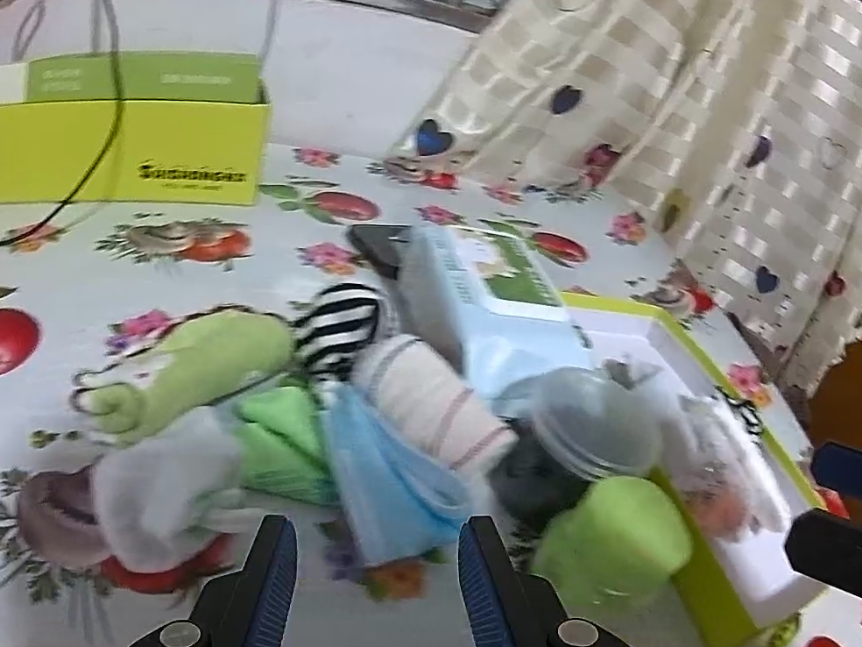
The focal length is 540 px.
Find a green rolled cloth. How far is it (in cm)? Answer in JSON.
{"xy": [193, 368], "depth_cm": 21.6}
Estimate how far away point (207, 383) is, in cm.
22.0
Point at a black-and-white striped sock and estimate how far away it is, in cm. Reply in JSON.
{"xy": [346, 324], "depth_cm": 25.2}
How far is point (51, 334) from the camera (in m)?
0.28
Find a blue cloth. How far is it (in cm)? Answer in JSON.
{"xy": [385, 482], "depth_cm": 21.7}
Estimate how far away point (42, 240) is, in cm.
34.9
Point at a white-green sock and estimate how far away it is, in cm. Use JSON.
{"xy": [166, 491], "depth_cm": 17.8}
